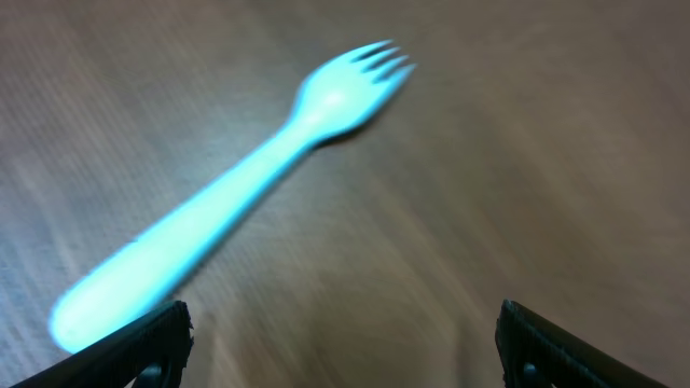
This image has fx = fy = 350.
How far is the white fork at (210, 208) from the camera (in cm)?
12.8
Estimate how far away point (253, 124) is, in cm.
13.6
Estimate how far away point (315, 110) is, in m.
0.135
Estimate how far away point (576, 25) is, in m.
0.177
